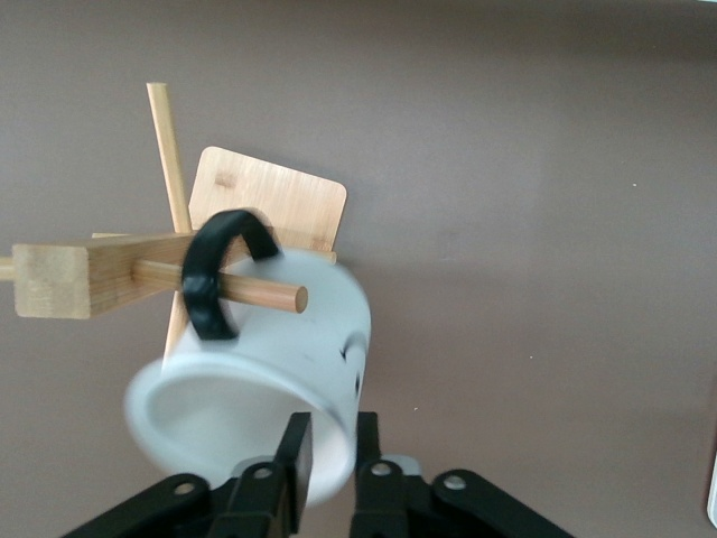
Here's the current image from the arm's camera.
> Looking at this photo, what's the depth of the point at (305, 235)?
~47.4 centimeters
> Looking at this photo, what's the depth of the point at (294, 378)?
~15.6 centimeters
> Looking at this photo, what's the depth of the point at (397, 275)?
~48.8 centimeters
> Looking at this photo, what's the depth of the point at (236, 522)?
~9.0 centimeters
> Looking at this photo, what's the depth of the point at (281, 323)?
~17.8 centimeters
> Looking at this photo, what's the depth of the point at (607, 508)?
~52.6 centimeters
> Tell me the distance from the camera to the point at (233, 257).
~19.6 centimeters
